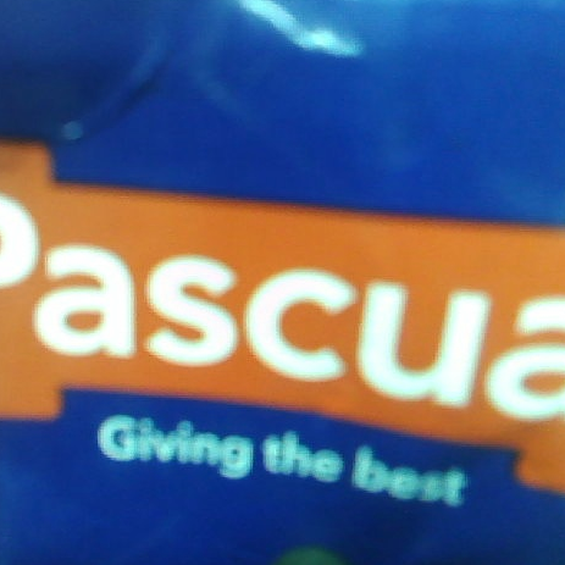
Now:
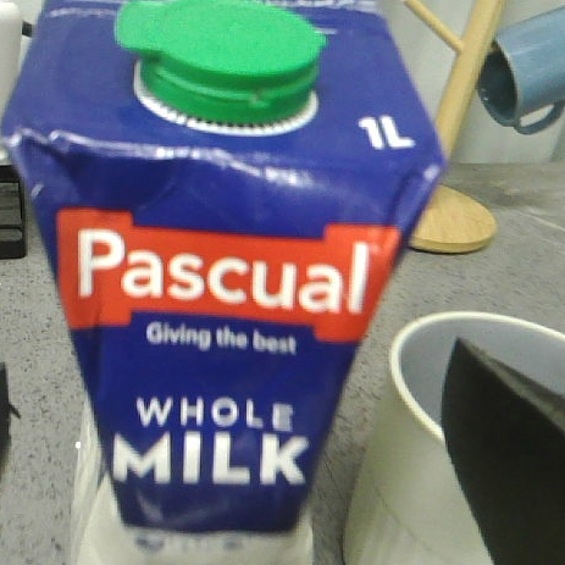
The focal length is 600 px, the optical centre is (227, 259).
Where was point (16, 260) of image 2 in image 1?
hidden
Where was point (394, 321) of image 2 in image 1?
hidden
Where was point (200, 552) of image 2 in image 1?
out of view
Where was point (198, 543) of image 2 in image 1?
out of view
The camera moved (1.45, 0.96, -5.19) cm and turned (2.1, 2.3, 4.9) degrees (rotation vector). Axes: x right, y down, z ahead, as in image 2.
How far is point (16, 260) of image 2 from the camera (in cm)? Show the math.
Match in image 1: hidden, so can't triangulate
Depth ≈ 38.5 cm
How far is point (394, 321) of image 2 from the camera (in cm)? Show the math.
Match in image 1: hidden, so can't triangulate
Depth ≈ 39.9 cm
